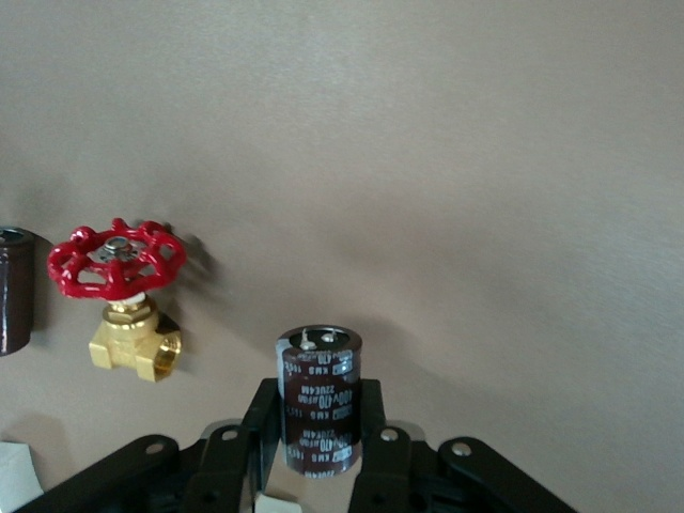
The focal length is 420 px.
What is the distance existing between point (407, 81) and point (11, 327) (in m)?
0.228

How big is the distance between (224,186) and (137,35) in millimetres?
74

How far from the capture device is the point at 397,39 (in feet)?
0.525

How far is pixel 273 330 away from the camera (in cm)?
20.1

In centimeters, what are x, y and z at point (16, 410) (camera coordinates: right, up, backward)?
(-19.8, -9.0, -24.8)

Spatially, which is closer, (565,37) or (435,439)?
(565,37)

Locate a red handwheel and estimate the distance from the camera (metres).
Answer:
(119, 290), 0.158 metres

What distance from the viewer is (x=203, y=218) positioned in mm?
194

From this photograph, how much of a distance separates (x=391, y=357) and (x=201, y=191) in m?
0.117

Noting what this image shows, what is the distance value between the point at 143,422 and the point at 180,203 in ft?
0.423

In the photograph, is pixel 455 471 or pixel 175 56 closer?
pixel 455 471

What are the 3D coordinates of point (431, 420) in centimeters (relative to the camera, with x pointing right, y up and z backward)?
(4.1, -7.6, -19.7)

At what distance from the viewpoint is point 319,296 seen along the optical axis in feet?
0.631

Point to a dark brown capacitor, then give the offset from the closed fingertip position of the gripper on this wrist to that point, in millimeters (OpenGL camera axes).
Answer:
(319,401), offset (1, 15, 24)

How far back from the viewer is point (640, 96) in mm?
150

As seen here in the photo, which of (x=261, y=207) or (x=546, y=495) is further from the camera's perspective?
(x=261, y=207)

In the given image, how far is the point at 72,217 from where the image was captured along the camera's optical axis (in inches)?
8.16

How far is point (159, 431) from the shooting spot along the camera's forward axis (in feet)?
0.758

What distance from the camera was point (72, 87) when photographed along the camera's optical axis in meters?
0.190
